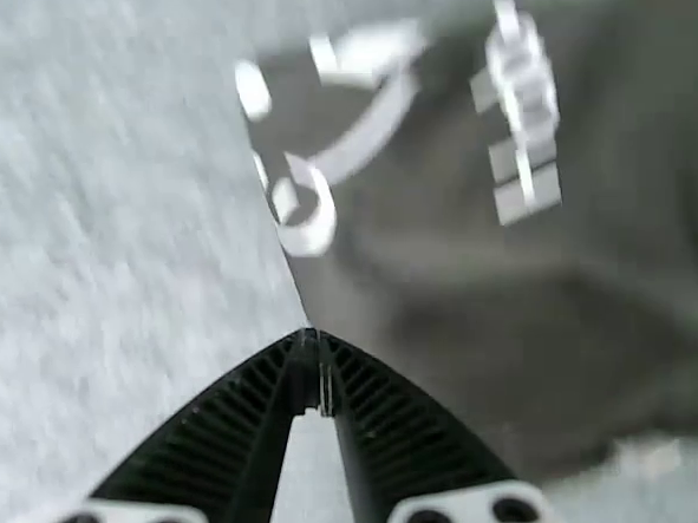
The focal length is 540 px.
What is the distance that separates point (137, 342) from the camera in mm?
188

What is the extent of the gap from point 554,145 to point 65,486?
0.227 m

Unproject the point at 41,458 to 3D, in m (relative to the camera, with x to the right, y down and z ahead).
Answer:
(-0.122, 0.078, 0.212)

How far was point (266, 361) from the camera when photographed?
117mm

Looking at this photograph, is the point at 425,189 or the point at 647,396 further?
the point at 647,396

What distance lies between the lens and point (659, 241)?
0.588 ft

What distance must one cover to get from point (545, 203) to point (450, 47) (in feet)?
0.187

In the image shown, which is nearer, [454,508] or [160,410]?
[454,508]

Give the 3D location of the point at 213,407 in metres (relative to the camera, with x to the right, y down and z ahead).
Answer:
(-0.026, 0.027, 0.101)

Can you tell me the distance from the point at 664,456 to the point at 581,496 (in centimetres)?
3.6

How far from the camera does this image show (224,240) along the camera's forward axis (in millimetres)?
172

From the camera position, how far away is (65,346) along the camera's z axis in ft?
0.618

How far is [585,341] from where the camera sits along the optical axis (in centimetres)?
18.8

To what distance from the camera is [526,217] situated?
172 millimetres

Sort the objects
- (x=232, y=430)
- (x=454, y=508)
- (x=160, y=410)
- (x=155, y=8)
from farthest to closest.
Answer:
(x=160, y=410)
(x=155, y=8)
(x=232, y=430)
(x=454, y=508)

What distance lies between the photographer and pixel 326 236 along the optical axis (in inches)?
6.73

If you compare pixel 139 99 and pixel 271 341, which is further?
pixel 271 341

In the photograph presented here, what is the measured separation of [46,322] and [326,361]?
119 mm

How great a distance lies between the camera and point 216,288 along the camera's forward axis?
0.589 ft

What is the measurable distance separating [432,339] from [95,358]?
120 mm

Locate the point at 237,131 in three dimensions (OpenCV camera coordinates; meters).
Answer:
(-0.033, -0.038, 0.158)

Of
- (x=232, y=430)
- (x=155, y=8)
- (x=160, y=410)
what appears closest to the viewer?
(x=232, y=430)

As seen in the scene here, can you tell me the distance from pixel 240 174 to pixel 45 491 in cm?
16.3
